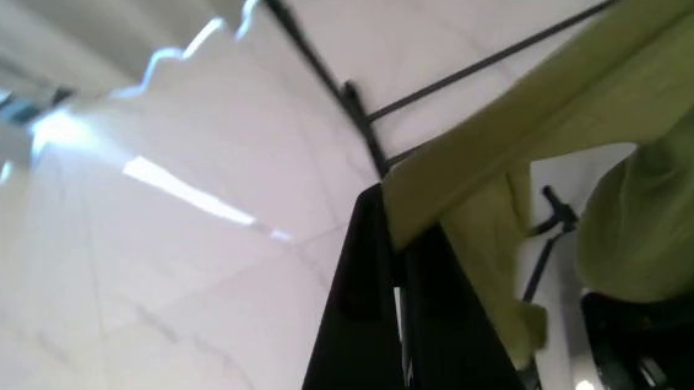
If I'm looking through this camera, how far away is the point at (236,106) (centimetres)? 126.0 cm
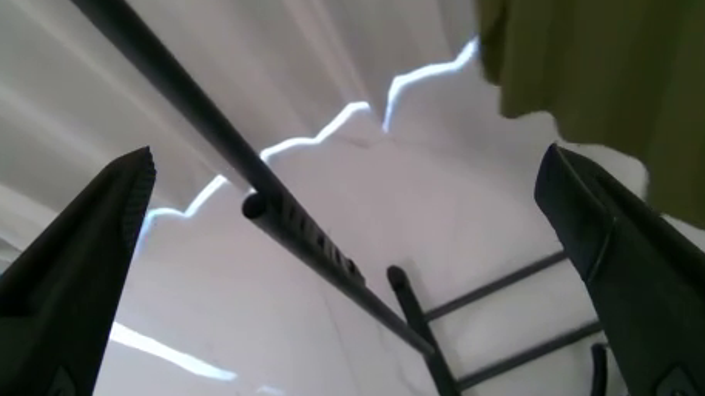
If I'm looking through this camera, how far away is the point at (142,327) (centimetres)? 127.9 cm
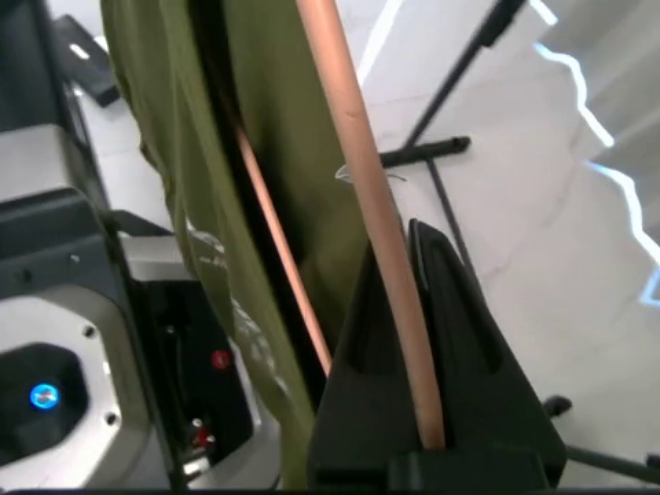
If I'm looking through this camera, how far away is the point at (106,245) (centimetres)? 34.9 cm
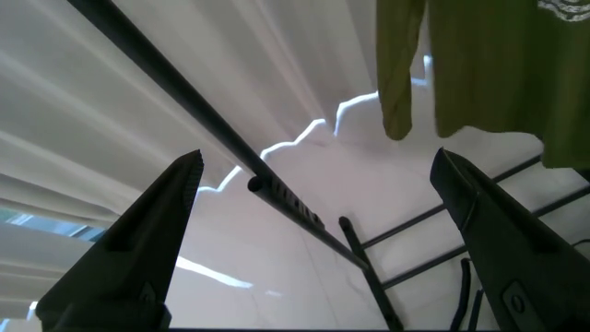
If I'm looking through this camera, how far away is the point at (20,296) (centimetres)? 145.5 cm
